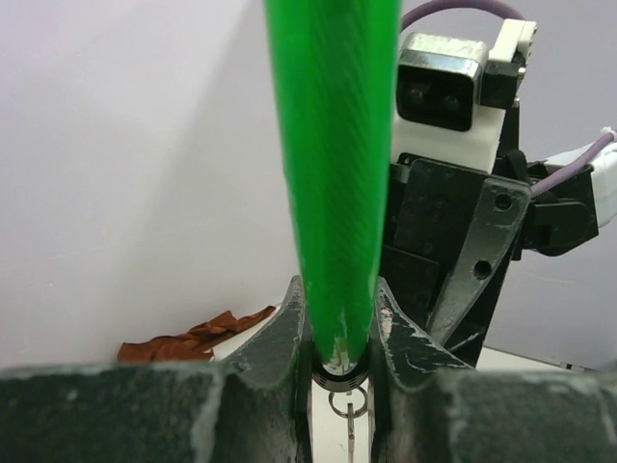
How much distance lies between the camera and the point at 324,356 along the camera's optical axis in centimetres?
9.8

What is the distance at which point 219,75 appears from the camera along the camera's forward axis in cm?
84.1

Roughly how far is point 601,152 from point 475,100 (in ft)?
0.652

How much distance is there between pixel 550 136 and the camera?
0.710 meters

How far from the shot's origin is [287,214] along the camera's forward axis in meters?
1.058

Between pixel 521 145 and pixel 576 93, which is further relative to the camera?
pixel 521 145

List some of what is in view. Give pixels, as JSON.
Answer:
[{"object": "glossy green plastic-coated cable lock", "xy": [335, 174]}]

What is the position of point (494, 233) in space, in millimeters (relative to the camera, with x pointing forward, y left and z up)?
(189, -88, -1)

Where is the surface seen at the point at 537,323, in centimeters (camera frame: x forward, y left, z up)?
(79.3, -46.1, -18.6)

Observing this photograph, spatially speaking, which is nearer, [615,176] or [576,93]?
[615,176]

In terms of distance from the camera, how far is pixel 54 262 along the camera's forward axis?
2.192ft

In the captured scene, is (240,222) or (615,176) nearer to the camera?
(615,176)

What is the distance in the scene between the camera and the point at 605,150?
12.41 inches

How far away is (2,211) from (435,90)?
0.634m

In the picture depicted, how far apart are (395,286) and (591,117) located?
2.155ft

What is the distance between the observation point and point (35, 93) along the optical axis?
61.7 centimetres

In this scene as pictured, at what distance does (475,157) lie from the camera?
205mm

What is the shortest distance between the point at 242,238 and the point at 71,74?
442 mm
